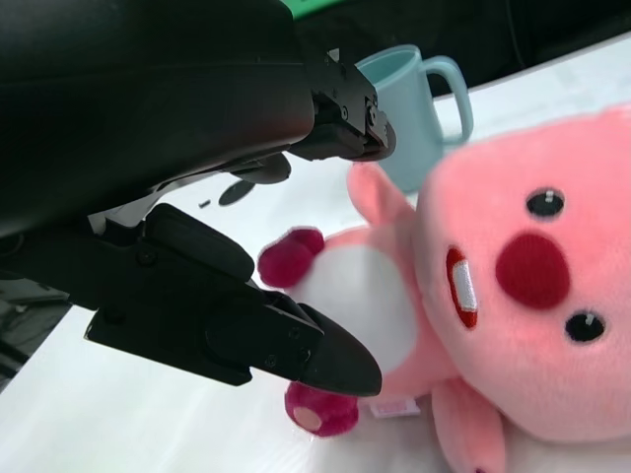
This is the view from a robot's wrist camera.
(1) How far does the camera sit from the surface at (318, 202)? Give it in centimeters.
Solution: Roughly 39.4 cm.
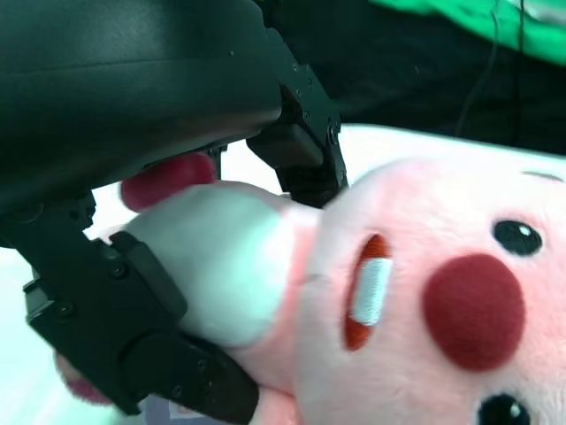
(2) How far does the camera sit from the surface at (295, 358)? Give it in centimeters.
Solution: Roughly 8.4 cm.
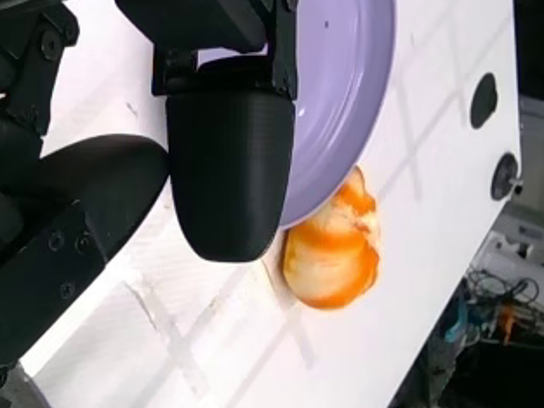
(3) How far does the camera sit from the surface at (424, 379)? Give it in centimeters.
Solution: Roughly 167.0 cm.
